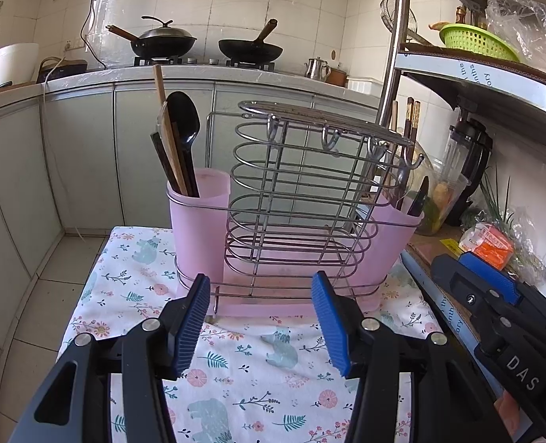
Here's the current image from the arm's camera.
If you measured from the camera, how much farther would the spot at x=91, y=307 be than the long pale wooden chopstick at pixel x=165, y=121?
3.7 cm.
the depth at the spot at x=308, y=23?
112.1 cm.
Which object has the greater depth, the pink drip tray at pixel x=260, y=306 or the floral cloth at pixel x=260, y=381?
The pink drip tray.
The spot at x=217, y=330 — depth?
25.9 cm.
